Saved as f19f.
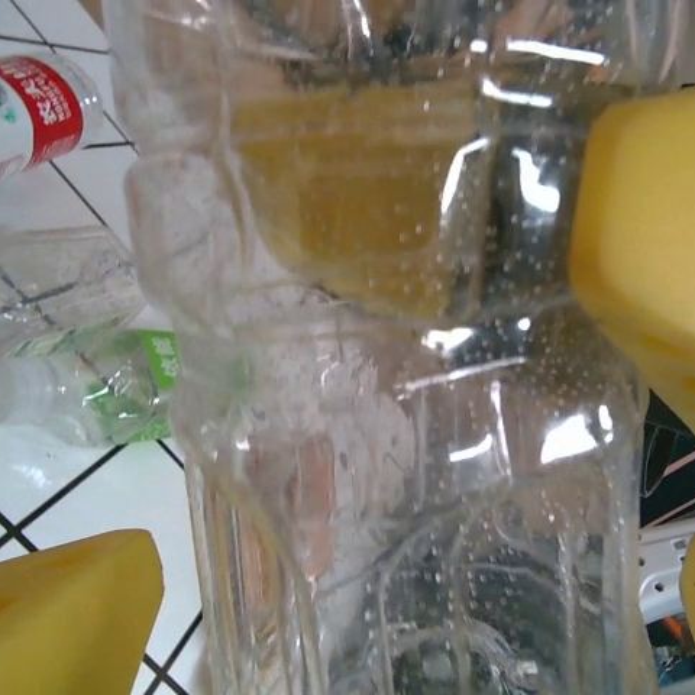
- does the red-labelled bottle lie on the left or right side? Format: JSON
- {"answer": "left"}
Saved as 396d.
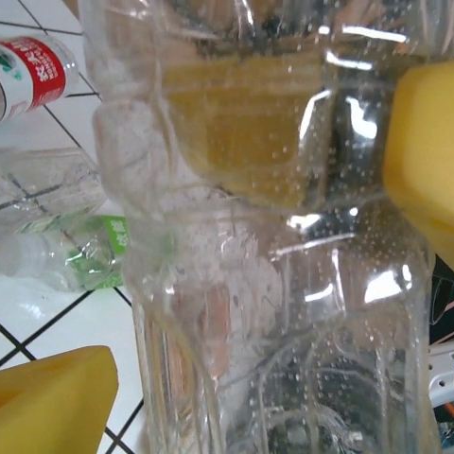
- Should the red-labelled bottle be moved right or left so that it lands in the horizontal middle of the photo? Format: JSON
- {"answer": "right"}
